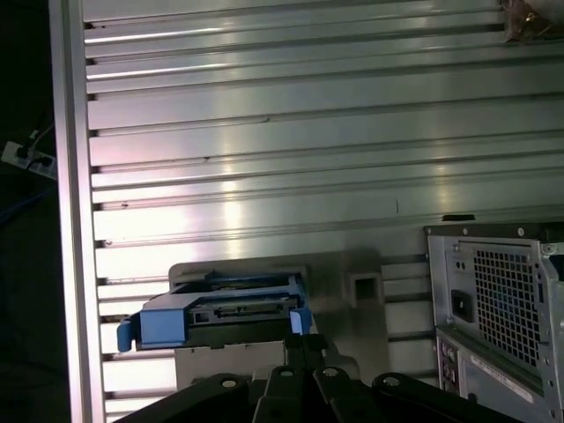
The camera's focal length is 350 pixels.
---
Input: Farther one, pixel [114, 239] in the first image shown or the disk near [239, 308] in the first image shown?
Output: pixel [114, 239] in the first image shown
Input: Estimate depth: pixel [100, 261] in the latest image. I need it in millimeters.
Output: 370
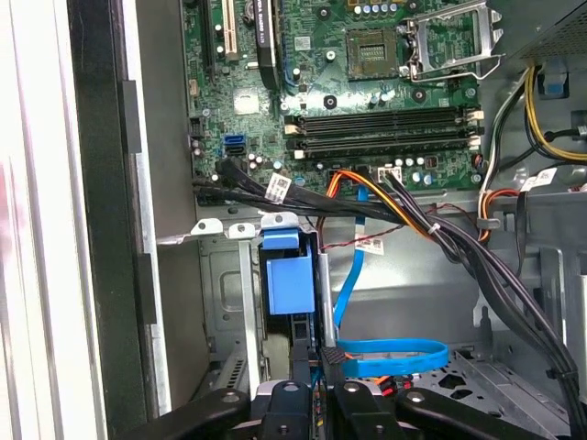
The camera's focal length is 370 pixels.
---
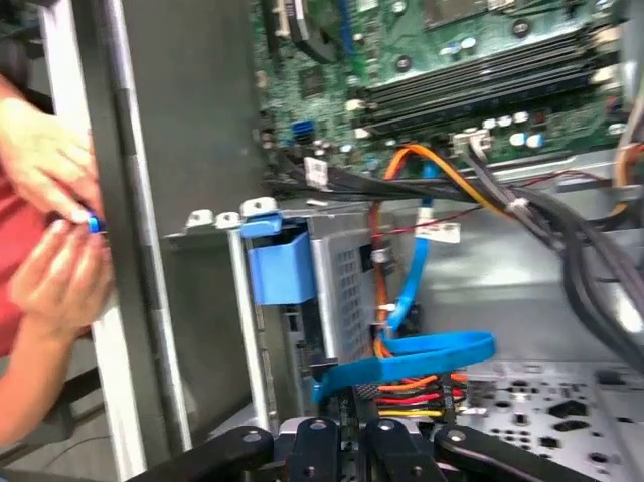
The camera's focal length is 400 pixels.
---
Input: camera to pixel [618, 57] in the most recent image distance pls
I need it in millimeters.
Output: 215
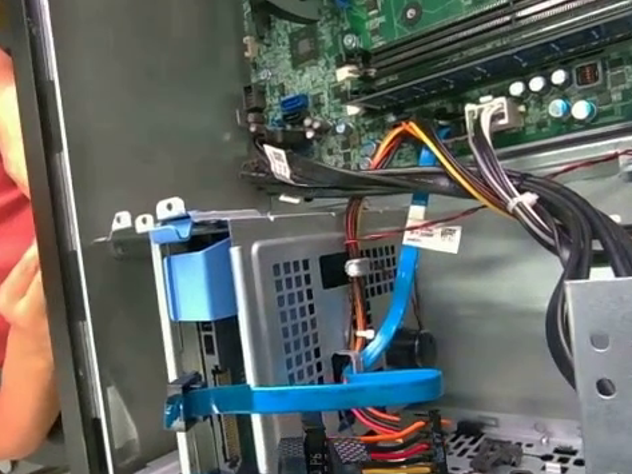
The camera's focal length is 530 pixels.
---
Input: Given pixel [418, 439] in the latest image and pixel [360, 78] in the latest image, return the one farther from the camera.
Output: pixel [360, 78] in the latest image
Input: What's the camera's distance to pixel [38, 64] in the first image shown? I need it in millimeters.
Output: 1246
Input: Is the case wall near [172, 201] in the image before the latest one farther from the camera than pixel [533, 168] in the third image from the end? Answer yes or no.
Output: no
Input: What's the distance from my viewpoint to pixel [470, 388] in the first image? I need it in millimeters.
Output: 287
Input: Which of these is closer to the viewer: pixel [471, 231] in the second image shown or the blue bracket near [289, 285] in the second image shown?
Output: blue bracket near [289, 285] in the second image shown
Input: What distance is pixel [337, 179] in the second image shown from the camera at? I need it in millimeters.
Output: 275
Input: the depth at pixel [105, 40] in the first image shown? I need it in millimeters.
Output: 380
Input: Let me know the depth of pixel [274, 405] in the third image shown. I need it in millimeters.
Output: 190
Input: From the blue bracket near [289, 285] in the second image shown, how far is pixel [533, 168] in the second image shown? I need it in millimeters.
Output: 260
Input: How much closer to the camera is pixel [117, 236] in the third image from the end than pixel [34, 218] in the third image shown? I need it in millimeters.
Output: 462
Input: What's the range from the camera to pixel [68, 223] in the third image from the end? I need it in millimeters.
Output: 156
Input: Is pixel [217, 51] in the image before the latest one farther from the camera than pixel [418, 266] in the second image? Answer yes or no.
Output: no
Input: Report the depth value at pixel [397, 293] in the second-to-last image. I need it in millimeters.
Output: 263
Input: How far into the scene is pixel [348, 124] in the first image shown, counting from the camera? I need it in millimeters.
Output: 370
